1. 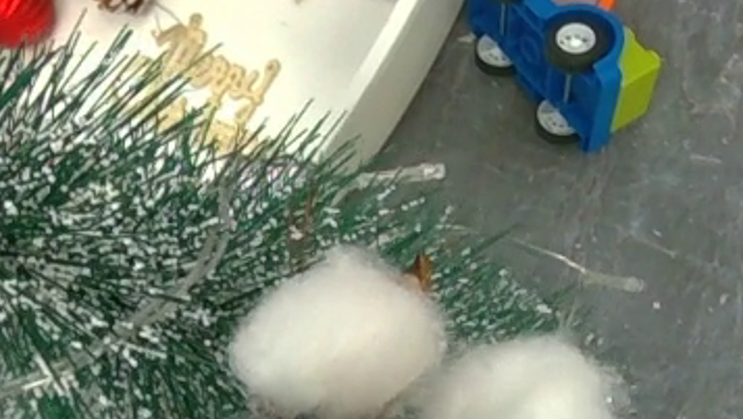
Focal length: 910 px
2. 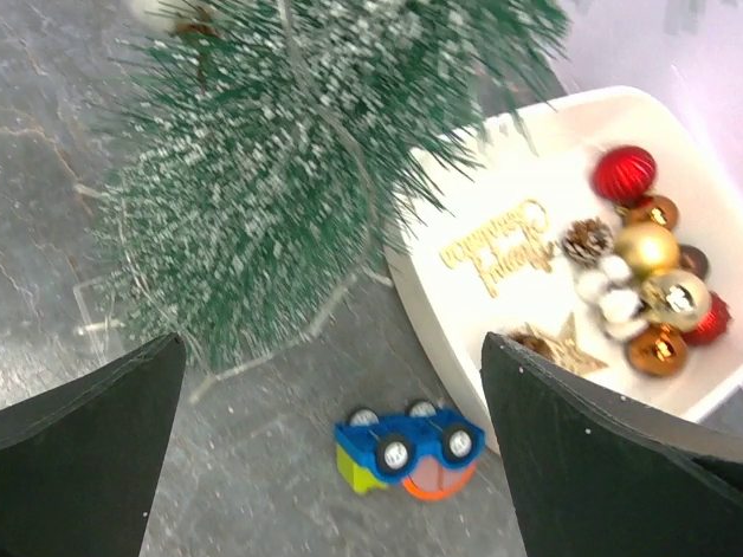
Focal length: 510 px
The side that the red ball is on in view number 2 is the right.
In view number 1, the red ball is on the left.
